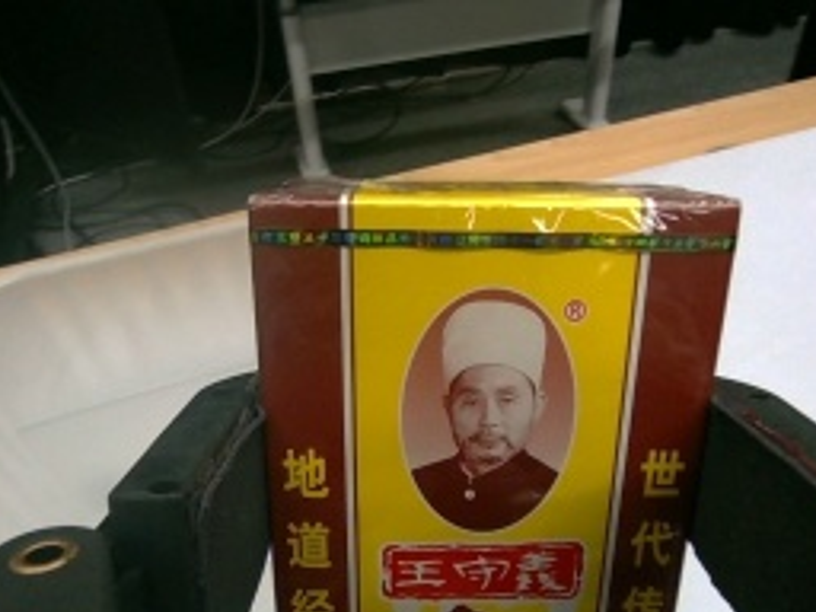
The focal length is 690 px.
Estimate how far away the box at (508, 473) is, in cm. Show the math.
True size ≈ 5.3 cm
Endpoints: (269, 473), (696, 473)
Size in pixels = 696 - 269 = 427 px
Distance from the camera = focal length * true size / size in pixels = 690 * 5.3 / 427 = 8.6 cm
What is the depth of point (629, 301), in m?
0.08
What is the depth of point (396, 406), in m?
0.08
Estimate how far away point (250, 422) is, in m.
0.08
